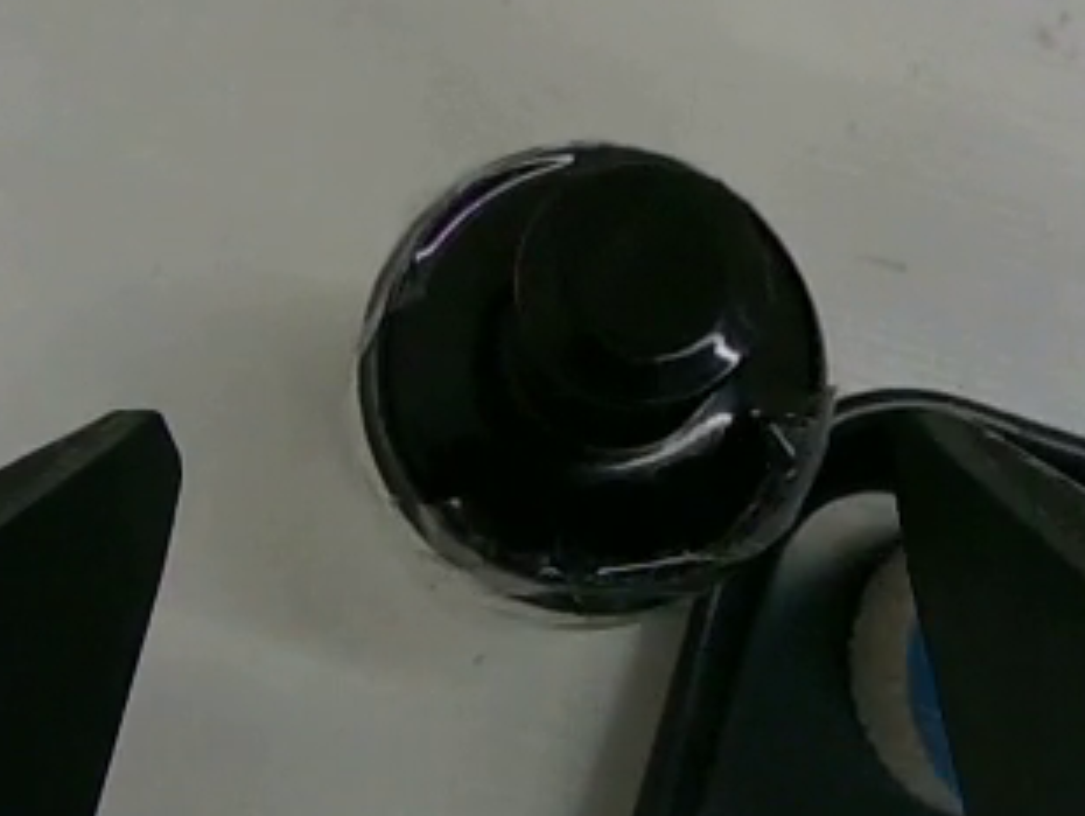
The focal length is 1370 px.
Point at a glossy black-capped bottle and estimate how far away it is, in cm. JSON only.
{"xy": [593, 372], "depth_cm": 13.3}
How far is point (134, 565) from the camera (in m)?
0.139
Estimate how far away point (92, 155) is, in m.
0.274
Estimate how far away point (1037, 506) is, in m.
0.111
